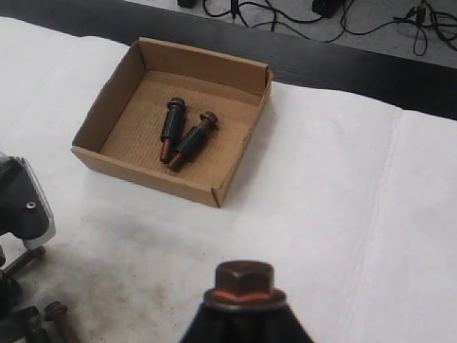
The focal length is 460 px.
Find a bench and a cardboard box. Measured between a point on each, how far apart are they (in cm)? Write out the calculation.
Bench: pixel (395, 238), depth ≈ 42.6 cm
Cardboard box: pixel (145, 172), depth ≈ 43.6 cm
Offset across the image ≈ 23.9 cm
Depth offset = 43.6 - 42.6 = 1.0 cm
Distance = √(offset across the image² + depth offset²) = √(23.9² + 1.0²) = 23.9 cm
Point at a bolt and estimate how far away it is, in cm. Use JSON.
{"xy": [244, 285], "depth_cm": 11.2}
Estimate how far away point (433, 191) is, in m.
0.443
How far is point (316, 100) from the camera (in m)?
0.499
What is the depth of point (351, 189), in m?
0.451
